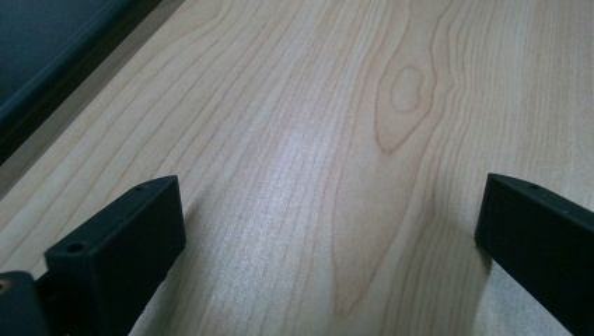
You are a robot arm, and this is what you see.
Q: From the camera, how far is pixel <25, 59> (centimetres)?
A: The depth is 14.9 centimetres.
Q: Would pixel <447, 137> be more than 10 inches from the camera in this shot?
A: no
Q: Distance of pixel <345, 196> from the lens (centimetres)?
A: The depth is 13.3 centimetres.
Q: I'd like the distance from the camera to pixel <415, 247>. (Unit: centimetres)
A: I'd estimate 12.4 centimetres.
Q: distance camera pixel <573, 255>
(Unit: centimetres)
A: 6.6 centimetres from the camera.
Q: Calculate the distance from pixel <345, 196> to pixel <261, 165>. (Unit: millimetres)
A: 40 millimetres
